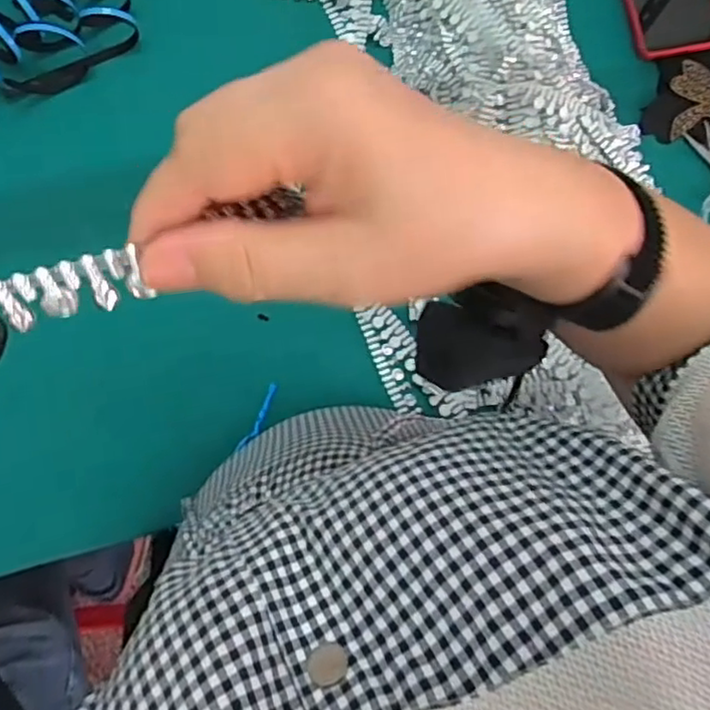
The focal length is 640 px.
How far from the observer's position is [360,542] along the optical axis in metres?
0.266

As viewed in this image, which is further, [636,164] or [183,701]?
[636,164]

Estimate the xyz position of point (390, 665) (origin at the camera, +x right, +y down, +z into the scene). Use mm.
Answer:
(11, 103, 248)

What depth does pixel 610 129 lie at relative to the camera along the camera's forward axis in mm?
539

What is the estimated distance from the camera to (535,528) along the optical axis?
0.246 m

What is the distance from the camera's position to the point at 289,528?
0.943ft

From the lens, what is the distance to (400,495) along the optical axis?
271 mm

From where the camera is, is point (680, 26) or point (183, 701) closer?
point (183, 701)

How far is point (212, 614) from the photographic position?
260 millimetres

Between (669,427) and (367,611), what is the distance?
14.6 cm

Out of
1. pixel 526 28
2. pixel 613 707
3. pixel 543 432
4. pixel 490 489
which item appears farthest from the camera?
pixel 526 28

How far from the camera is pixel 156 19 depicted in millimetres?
555

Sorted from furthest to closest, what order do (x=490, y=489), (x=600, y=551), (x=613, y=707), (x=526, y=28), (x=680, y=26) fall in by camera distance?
(x=680, y=26) > (x=526, y=28) > (x=490, y=489) > (x=600, y=551) > (x=613, y=707)

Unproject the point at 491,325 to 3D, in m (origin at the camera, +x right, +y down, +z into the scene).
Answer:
(0.054, -0.015, 0.261)

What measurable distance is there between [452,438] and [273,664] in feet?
0.367

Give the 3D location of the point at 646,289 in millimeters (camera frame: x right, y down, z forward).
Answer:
(108, -27, 244)

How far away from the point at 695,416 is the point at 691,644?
3.85 inches

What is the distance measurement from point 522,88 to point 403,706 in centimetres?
45.8

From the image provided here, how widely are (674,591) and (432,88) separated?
43.9 cm

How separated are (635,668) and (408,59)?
473mm

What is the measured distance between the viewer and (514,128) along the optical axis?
0.526m

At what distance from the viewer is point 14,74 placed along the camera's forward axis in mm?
552

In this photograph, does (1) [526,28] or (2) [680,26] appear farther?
(2) [680,26]
